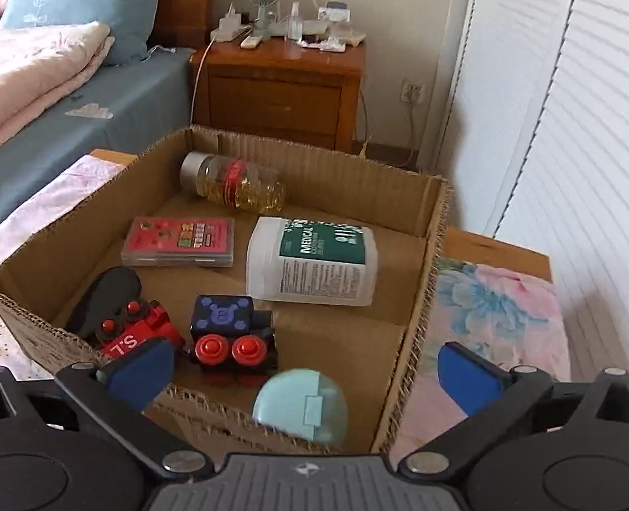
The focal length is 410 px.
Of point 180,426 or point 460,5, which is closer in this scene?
point 180,426

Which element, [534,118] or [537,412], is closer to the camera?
[537,412]

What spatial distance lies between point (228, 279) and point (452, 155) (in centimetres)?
114.9

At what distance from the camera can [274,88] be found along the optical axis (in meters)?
1.059

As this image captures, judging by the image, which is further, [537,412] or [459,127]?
[459,127]

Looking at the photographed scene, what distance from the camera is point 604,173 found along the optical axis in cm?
40.5

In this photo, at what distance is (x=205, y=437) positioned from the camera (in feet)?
0.597

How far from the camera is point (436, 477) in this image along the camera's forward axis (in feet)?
0.176

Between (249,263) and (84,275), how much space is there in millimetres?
143

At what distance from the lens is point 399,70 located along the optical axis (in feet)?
4.454

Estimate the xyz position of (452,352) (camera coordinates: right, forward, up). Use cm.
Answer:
(4.3, 12.1, -3.0)

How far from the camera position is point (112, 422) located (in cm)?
6.4

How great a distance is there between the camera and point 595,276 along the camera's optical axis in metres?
0.410

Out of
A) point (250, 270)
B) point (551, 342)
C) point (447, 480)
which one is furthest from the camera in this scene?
point (551, 342)

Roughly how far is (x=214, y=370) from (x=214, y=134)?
232 mm

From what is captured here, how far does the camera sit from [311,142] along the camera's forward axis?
1166 millimetres

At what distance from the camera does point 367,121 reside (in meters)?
1.504

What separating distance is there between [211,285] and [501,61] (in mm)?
907

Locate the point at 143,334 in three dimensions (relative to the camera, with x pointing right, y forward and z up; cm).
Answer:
(-10.2, 23.0, -4.8)

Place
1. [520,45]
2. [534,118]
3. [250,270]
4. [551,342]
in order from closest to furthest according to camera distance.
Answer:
[250,270] < [551,342] < [534,118] < [520,45]

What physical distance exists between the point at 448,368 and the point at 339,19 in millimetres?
1170

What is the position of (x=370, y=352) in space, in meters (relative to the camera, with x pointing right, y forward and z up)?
(0.036, 0.260, -0.063)

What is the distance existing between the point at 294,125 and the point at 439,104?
0.609m
